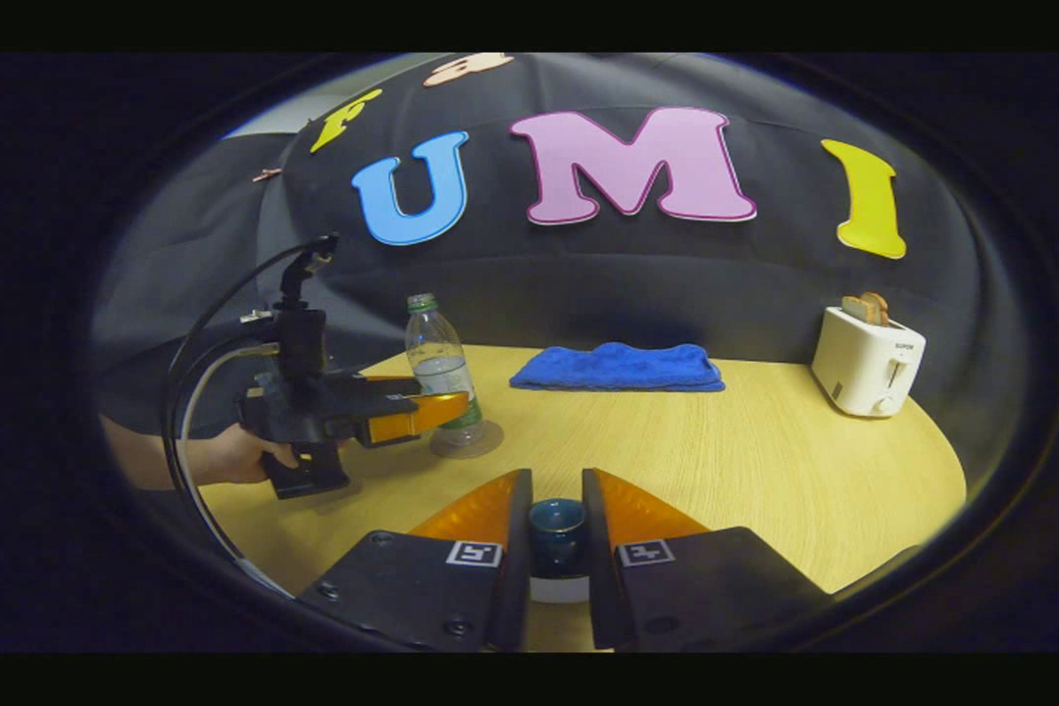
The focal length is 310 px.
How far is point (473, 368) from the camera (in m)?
0.65
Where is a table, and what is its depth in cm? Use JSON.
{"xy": [760, 471], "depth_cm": 27.7}
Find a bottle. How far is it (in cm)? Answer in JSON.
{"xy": [441, 368], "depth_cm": 32.6}
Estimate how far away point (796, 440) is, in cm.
30.6
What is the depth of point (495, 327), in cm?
71.2
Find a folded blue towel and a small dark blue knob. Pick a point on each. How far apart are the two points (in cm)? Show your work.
Folded blue towel: pixel (620, 368), depth ≈ 53.7 cm
Small dark blue knob: pixel (556, 520), depth ≈ 10.1 cm
Difference across the image ≈ 12.4 cm
Depth difference = 53.7 - 10.1 = 43.6 cm
Distance = √(difference across the image² + depth difference²) = √(12.4² + 43.6²) = 45.3 cm
